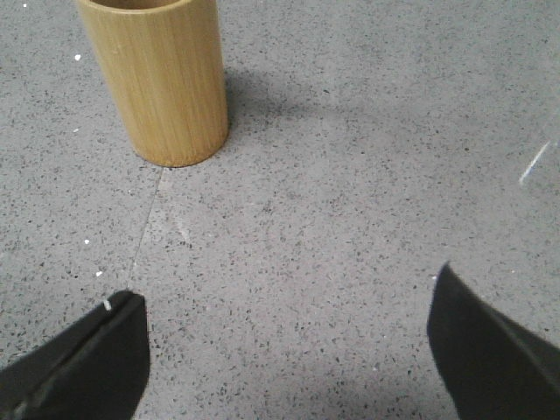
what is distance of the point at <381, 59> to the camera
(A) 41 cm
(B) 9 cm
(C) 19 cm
A
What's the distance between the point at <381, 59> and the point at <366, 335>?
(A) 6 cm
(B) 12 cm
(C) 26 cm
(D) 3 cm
C
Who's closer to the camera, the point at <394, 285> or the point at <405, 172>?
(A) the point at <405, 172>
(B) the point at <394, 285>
B
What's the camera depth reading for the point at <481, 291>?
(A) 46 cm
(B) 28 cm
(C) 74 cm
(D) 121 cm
B
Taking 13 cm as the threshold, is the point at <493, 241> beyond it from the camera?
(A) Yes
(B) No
A
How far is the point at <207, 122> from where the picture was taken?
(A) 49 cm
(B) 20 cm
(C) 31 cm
C
